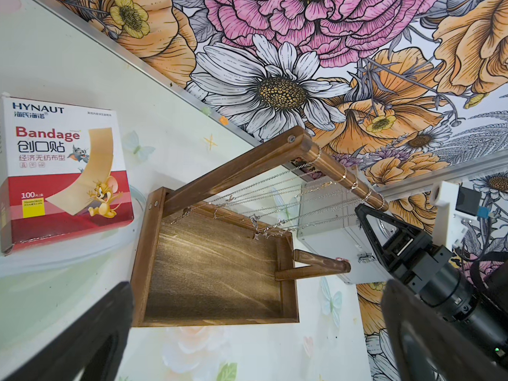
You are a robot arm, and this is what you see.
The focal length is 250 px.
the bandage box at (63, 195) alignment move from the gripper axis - left by 19.3 cm, down by 5.9 cm
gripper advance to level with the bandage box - 14.2 cm
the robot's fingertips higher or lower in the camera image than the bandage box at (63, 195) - lower
